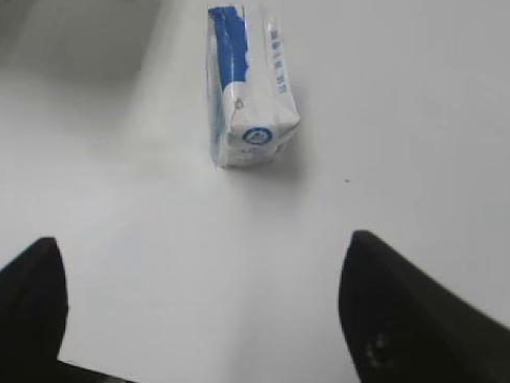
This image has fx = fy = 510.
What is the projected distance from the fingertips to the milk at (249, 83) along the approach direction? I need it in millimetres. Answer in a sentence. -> To be level with the milk at (249, 83), the gripper must still advance 131 millimetres.
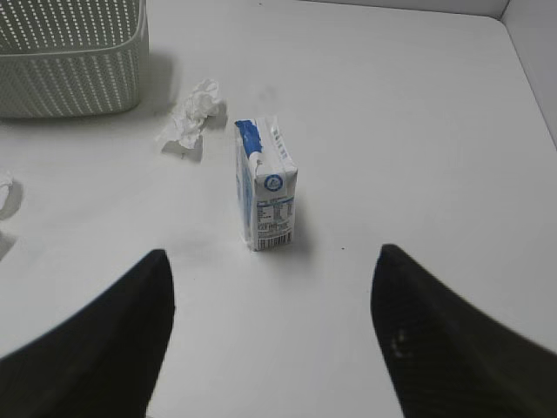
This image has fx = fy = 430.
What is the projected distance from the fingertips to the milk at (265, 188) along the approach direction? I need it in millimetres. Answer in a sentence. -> To be level with the milk at (265, 188), the gripper must still advance 191 millimetres.
